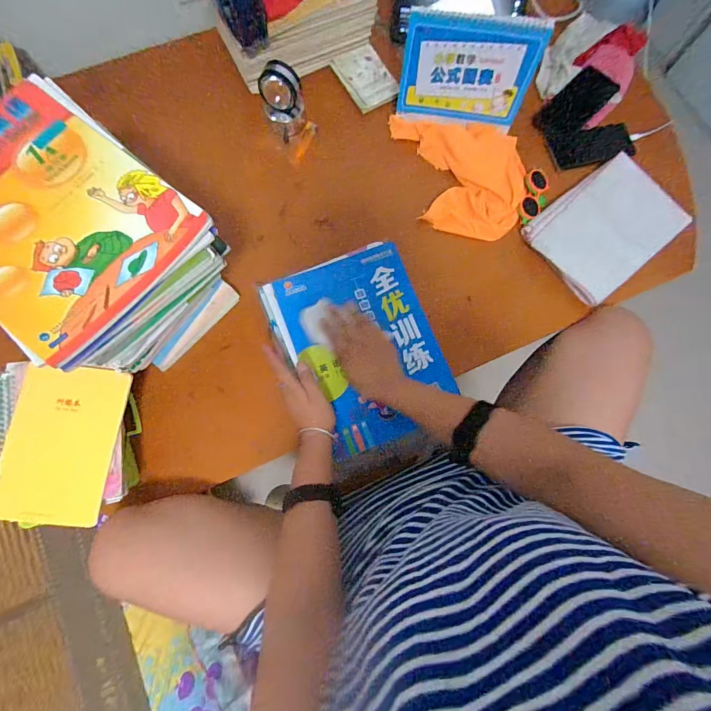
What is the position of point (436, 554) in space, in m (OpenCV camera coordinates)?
(0.063, 0.156, 0.283)

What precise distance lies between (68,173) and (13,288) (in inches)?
5.53

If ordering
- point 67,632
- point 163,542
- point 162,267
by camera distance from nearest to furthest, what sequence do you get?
point 162,267 < point 163,542 < point 67,632

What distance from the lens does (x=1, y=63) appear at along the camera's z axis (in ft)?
1.948

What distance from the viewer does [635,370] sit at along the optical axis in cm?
55.9

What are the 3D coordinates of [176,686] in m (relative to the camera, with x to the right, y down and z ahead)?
(-0.351, 0.649, 0.708)

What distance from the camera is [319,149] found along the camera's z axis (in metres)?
0.676

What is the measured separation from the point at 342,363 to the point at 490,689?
40.0 cm

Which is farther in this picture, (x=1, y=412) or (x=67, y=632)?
(x=67, y=632)

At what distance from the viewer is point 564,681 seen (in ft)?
0.569

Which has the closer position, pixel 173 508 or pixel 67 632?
pixel 173 508

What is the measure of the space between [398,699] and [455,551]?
0.102 metres

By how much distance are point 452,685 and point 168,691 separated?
2.666 ft

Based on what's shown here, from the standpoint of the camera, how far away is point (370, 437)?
0.524 meters

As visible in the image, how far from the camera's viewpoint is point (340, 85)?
0.671 meters

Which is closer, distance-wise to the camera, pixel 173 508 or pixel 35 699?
pixel 173 508

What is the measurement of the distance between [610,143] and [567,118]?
92 mm

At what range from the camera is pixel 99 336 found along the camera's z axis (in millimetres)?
352

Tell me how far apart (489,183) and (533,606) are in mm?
623

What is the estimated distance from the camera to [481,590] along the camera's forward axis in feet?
0.770

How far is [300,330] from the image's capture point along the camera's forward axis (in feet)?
1.818

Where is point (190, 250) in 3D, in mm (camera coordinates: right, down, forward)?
(-176, -112, 385)

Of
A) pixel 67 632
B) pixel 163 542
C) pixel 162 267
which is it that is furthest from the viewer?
pixel 67 632
